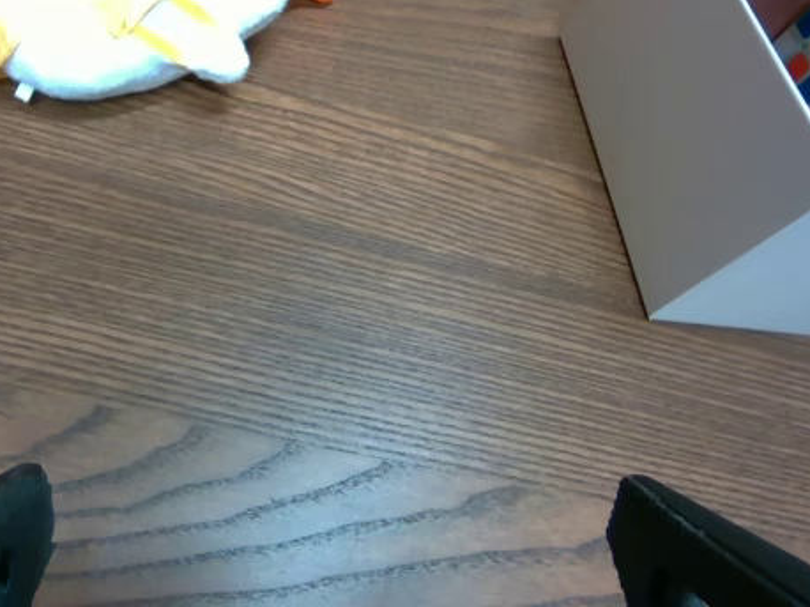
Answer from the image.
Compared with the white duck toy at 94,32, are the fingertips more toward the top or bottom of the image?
The fingertips are closer to the bottom edge than the white duck toy at 94,32.
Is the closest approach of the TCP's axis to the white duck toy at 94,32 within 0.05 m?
nope
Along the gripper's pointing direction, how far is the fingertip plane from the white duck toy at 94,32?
It's 0.163 m.
